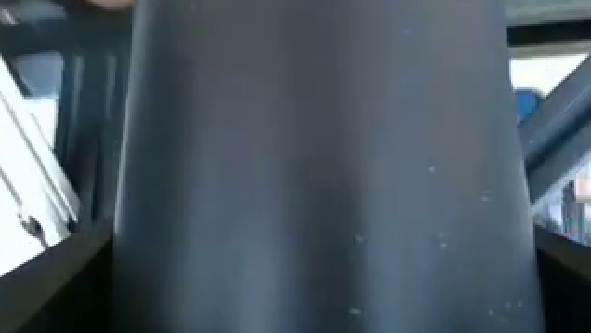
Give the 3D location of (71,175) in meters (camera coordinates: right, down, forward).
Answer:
(-0.100, 0.004, 0.264)

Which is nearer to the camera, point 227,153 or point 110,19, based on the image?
point 227,153

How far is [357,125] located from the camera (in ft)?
0.229

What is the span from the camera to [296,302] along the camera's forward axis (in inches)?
2.59

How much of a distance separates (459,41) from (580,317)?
4.0 cm

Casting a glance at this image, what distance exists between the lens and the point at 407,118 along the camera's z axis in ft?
0.234

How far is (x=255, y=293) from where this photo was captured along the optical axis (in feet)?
0.218

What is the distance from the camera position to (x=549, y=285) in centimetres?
8.9

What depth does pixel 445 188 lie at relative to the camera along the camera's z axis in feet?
0.233

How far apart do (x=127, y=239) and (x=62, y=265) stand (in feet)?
0.036

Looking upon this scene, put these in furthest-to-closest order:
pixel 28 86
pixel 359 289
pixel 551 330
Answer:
1. pixel 28 86
2. pixel 551 330
3. pixel 359 289

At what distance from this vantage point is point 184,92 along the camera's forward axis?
0.076 m

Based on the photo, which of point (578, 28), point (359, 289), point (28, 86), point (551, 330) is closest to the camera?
point (359, 289)

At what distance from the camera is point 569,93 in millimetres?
179

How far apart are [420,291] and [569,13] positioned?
0.155m

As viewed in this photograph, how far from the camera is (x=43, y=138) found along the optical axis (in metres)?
0.253

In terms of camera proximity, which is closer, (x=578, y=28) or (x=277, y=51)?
(x=277, y=51)

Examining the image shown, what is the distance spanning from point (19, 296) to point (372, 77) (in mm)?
50

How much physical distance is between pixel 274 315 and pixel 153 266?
1.8cm

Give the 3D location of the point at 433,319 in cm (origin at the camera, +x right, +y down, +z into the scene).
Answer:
(1.5, 1.6, 6.7)

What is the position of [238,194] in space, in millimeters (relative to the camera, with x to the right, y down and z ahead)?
(-7, 3, 69)

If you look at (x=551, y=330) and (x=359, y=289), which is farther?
(x=551, y=330)

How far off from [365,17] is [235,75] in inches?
0.67
